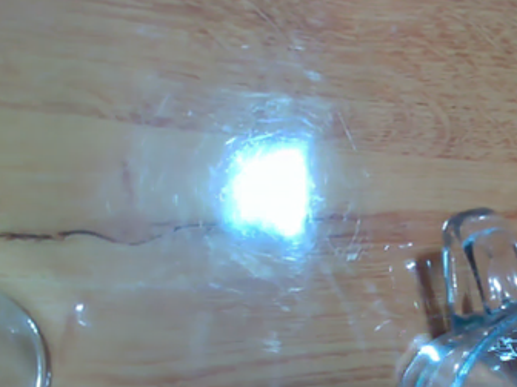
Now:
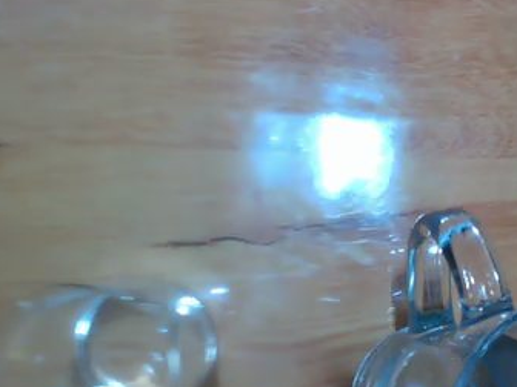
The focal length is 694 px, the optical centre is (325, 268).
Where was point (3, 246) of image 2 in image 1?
out of view
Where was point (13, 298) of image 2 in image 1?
out of view
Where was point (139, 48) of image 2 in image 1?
out of view
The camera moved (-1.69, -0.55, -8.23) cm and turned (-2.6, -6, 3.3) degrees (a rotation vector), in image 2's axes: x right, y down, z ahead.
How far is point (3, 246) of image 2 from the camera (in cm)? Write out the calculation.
In image 1: out of view, so can't triangulate
Estimated depth ~ 34.4 cm
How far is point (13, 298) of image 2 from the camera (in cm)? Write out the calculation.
In image 1: out of view, so can't triangulate
Estimated depth ~ 34.4 cm
